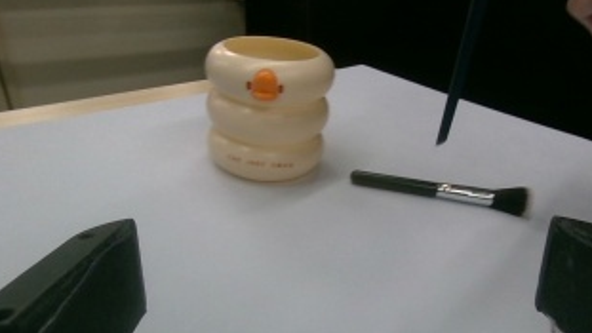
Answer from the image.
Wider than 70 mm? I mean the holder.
yes
